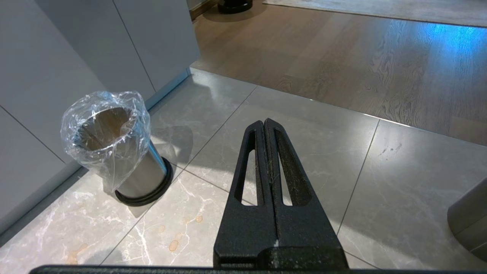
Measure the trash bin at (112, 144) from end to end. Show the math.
True size ≈ 40.5 cm
Edge pixels: (91, 94), (138, 205)
Apparent size = √((138 - 91)² + (205 - 94)²) = 121 px
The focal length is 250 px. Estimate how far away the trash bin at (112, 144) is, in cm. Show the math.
Distance = focal length · true size / apparent size = 250 · 40.5 / 121 = 83.7 cm
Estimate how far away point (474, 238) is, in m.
0.641
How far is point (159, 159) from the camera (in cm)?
89.2
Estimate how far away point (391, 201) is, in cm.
77.6
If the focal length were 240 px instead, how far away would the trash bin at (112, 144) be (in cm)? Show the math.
Distance = focal length · true size / apparent size = 240 · 40.5 / 121 = 80.3 cm
